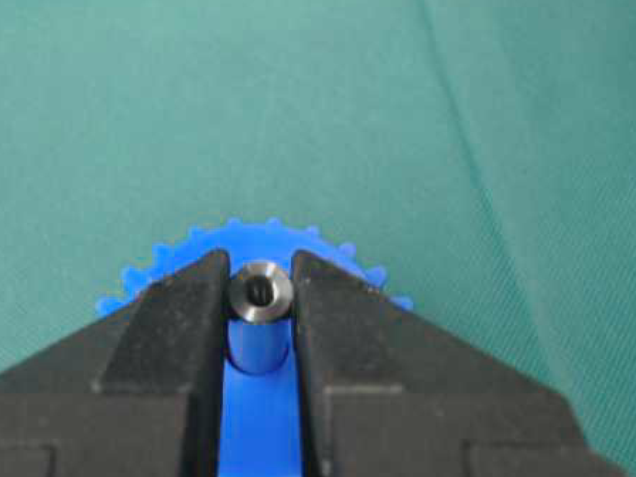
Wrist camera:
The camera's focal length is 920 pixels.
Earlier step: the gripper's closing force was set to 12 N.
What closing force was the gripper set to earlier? The gripper's closing force was set to 12 N.
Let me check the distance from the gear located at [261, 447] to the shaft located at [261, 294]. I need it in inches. 1.7
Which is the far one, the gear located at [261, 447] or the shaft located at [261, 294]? gear
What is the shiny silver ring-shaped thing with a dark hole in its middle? It looks like the end of a small metal shaft or tube, seen head-on.
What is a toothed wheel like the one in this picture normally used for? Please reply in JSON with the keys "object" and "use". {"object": "gear", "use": "passing turning motion from one part of a machine to another"}
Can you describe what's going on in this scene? Two dark gripper fingers reach in from the bottom of the view, on either side of a small metal piece with a hole in its end. Behind them is a bright blue plastic part with rounded teeth around its edge. It all sits against a green, fabric-like surface with a crease running down the right side.
